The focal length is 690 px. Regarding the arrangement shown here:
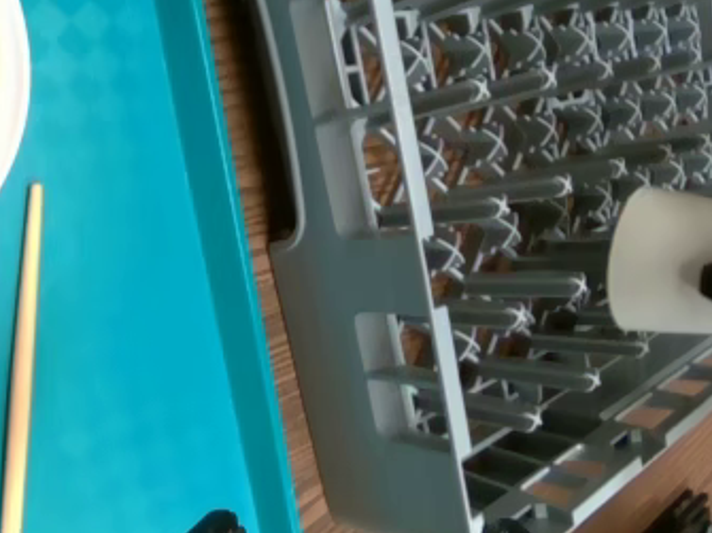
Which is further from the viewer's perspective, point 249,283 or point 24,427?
point 249,283

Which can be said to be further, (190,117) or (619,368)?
(619,368)

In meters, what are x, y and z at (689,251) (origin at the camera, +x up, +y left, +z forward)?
(0.007, -0.165, 0.340)

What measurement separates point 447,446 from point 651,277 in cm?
14.3

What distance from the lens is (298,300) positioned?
1.110 ft

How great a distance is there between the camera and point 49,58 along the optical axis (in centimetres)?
28.0

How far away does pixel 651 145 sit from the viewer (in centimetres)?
51.2

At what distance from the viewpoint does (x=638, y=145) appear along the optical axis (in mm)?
507

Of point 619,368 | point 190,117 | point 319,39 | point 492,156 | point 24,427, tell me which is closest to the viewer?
point 24,427

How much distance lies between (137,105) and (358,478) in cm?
20.3

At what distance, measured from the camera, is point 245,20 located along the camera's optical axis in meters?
0.34

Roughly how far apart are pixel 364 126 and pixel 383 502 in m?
0.18

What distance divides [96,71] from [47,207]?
61 millimetres

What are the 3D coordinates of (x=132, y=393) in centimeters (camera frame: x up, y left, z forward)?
(-5.6, 9.7, 29.9)

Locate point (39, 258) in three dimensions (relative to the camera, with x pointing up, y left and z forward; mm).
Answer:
(3, 126, 276)

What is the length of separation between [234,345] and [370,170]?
0.391ft

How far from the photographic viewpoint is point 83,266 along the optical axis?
287 mm

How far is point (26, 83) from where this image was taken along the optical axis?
0.841 ft

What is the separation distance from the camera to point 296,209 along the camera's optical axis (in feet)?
1.05

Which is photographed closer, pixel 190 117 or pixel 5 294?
pixel 5 294

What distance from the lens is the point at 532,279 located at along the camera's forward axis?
374 millimetres

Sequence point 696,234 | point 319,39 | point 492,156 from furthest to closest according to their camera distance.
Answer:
point 492,156, point 696,234, point 319,39

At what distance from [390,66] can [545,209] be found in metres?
0.21
